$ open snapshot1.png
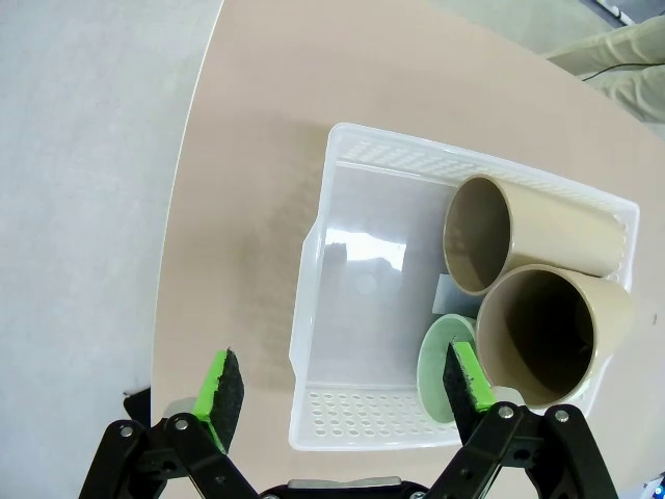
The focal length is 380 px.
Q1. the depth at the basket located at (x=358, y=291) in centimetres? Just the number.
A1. 30

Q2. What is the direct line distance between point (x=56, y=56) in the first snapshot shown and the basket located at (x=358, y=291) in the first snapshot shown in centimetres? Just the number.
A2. 133

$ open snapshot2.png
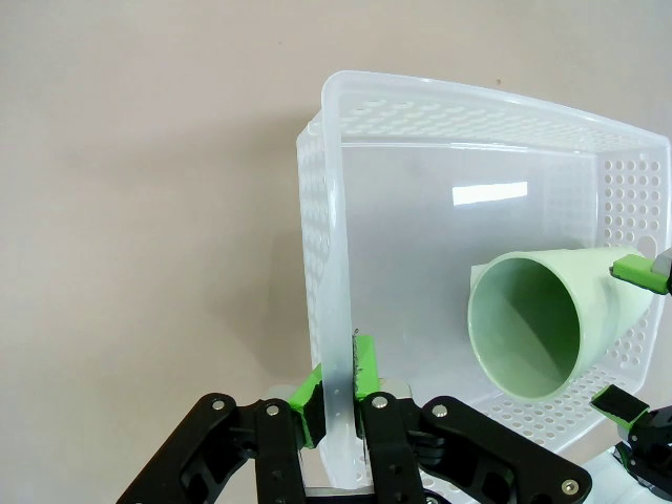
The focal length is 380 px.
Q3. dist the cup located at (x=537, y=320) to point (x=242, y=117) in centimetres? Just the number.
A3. 24

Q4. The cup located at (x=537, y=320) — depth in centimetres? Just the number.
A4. 24

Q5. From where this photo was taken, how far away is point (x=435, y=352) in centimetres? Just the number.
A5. 26

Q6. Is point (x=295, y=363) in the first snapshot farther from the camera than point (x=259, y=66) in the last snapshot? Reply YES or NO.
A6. YES

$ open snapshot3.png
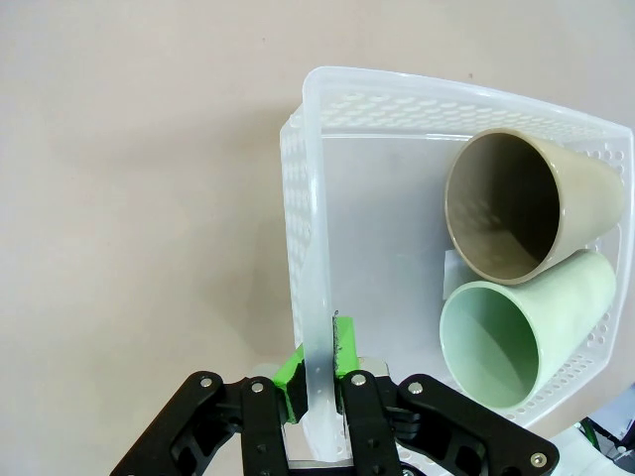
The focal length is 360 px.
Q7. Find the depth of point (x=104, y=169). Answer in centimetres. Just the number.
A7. 20

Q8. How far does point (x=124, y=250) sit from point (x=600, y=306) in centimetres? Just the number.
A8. 34

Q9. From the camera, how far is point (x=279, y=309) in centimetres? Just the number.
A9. 25

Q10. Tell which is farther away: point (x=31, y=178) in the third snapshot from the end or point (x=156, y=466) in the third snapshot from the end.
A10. point (x=31, y=178) in the third snapshot from the end

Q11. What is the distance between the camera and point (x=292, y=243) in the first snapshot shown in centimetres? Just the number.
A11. 29

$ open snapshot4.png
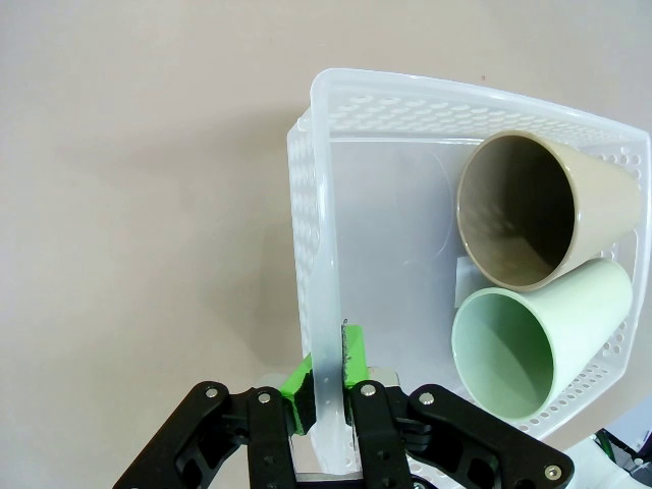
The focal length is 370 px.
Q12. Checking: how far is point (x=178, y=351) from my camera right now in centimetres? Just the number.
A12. 24

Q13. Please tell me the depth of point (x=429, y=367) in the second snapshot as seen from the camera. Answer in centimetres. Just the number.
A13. 27

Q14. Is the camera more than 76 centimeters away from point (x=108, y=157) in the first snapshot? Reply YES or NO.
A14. YES

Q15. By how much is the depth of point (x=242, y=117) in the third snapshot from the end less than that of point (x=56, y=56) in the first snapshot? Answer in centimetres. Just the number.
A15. 68

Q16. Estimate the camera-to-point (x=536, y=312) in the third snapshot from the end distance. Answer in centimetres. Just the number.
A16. 24

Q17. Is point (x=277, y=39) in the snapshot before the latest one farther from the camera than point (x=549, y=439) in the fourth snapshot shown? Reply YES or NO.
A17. NO

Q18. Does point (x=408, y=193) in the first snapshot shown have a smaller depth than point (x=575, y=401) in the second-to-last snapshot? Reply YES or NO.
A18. YES

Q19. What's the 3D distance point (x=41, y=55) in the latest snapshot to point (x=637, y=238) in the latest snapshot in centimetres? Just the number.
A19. 48

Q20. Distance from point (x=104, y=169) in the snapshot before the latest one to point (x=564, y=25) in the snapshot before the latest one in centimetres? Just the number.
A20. 42

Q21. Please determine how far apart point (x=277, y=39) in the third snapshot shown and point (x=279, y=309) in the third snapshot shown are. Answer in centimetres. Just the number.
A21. 18

